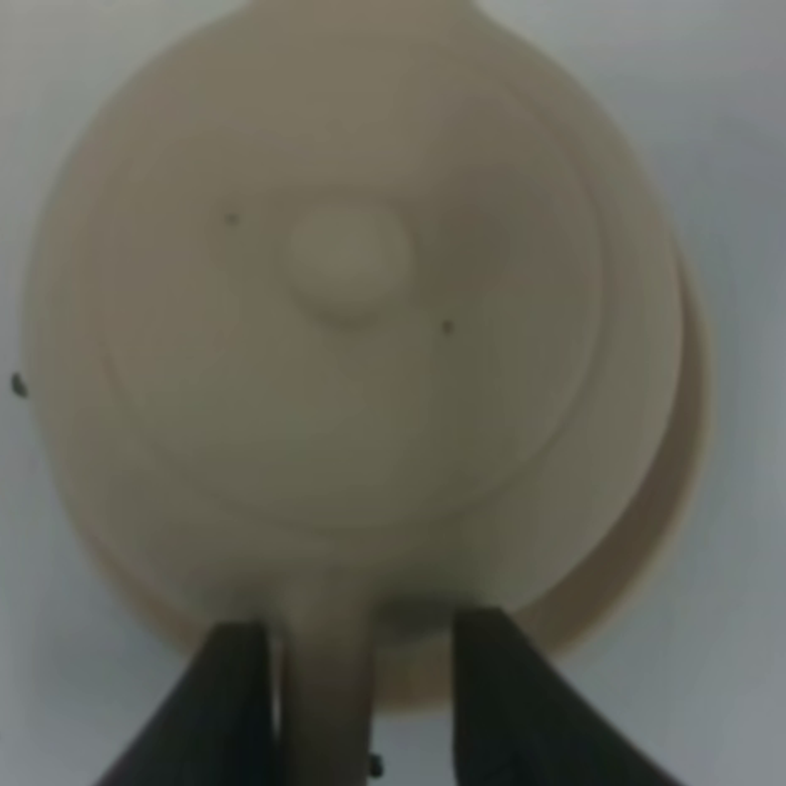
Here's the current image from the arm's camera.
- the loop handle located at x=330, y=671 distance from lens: 12 centimetres
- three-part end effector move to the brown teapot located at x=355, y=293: Right by 0 centimetres, up by 4 centimetres, forward by 3 centimetres
